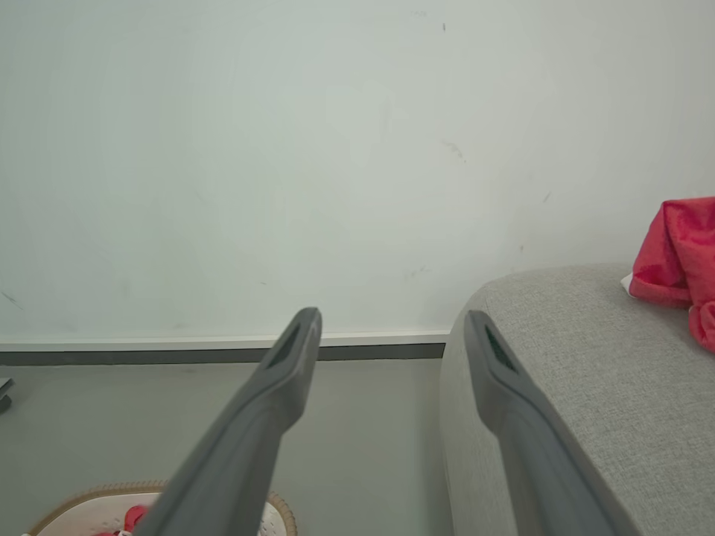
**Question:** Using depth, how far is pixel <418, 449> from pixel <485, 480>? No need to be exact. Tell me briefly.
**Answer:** The straight-line distance between pixel <418, 449> and pixel <485, 480> is 14 inches.

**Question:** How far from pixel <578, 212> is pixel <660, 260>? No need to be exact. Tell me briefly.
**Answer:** Measured in 3D, the distance from pixel <660, 260> to pixel <578, 212> is 15 inches.

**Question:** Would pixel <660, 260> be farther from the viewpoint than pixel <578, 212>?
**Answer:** No.

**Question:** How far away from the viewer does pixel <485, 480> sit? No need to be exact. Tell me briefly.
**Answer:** Seen from the camera, pixel <485, 480> lies at a depth of 10 inches.

